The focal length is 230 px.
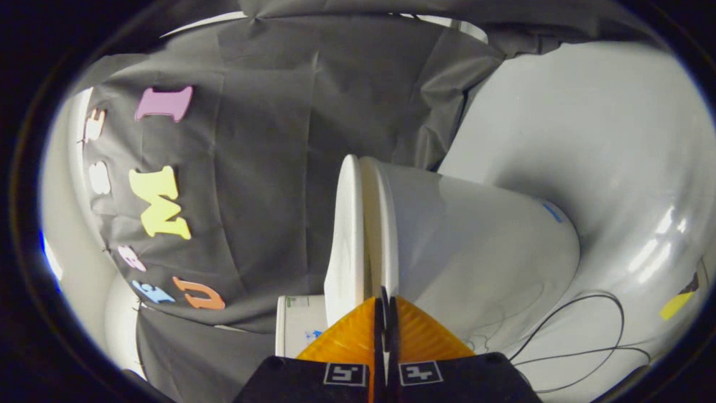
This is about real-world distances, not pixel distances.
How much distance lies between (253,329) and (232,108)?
160.5 centimetres

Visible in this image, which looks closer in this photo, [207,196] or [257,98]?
[257,98]

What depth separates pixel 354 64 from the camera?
0.692 metres

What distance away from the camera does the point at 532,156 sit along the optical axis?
0.424 metres

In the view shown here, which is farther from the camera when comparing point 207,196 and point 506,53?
point 207,196

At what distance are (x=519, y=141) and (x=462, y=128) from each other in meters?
0.345

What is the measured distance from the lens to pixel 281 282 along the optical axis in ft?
3.897

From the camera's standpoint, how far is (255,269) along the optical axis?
1105mm

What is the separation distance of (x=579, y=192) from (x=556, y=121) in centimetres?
19.5

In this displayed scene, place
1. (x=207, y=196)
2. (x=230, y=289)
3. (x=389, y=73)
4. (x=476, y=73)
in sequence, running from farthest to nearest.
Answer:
(x=230, y=289)
(x=207, y=196)
(x=389, y=73)
(x=476, y=73)

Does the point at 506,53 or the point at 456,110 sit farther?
the point at 456,110

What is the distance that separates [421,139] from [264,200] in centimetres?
73.6

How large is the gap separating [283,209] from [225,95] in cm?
62.2

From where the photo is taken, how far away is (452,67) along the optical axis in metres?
0.630

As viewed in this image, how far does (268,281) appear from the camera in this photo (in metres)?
1.164

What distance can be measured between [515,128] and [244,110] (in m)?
0.930

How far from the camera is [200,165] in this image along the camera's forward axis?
0.806 metres

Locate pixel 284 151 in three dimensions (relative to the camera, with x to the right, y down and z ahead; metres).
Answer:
(-0.303, -0.228, 0.885)

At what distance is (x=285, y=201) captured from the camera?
982 mm

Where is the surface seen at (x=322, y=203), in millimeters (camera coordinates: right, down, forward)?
(-161, 11, 1028)

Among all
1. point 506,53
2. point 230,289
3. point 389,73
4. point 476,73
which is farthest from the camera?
point 230,289

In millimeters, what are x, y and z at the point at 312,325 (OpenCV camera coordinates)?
(-128, 364, 509)

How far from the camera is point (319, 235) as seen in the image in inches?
43.40
